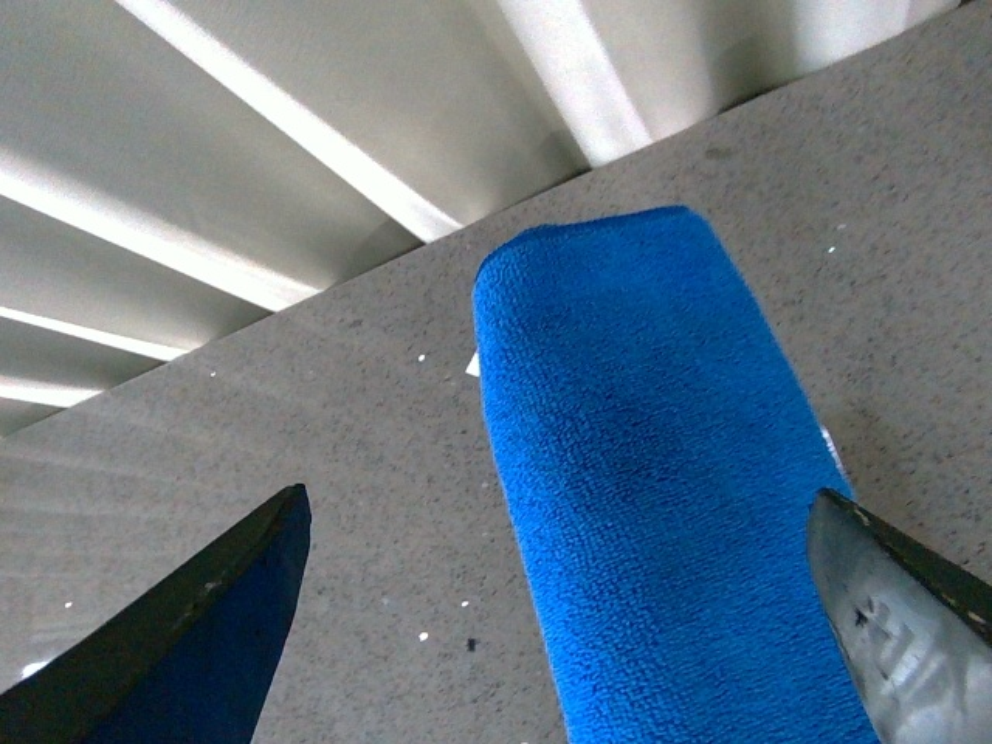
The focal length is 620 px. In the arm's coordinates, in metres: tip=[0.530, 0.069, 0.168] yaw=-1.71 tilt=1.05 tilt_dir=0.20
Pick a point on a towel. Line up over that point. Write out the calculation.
Towel: pixel (651, 482)
Going straight down, the gripper lands at: (682, 580)
Error right in the picture: about -0.006 m
Error up in the picture: about 0.028 m
Picture right, in the arm's axes = (cos(yaw), sin(yaw)) = (cos(-1.71), sin(-1.71)) = (-0.139, -0.990)
Picture up, in the arm's axes = (-sin(yaw), cos(yaw)) = (0.990, -0.139)
Move = error right * picture right + error up * picture up = -0.006 * (-0.139, -0.990) + 0.028 * (0.990, -0.139) = (0.029, 0.002) m
Target = tip + move = (0.530, 0.069) + (0.029, 0.002) = (0.559, 0.071) m
Length of the move = sqrt(0.029^2 + 0.002^2) = 0.029 m
Already lined up (within 0.02 m)? 0.029 >= 0.02, so no
